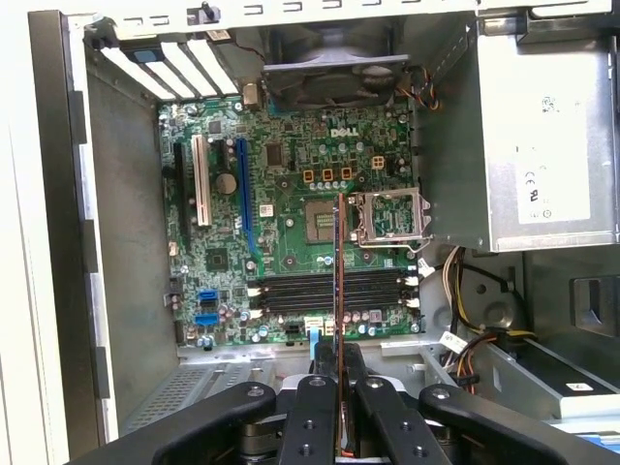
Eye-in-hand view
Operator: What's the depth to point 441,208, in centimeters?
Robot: 31.9
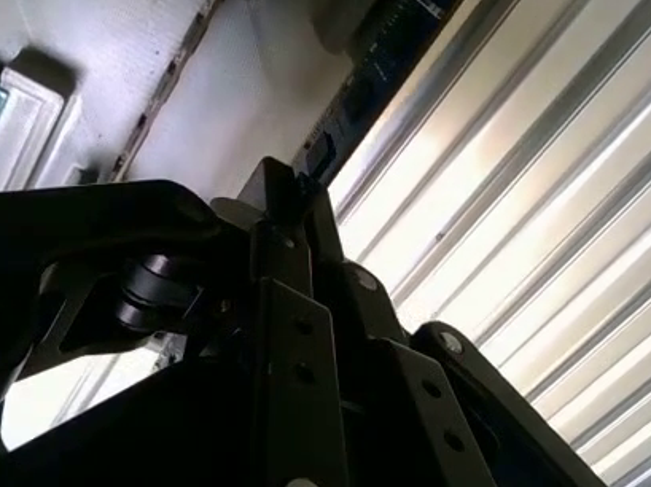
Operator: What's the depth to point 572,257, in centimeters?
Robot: 23.3
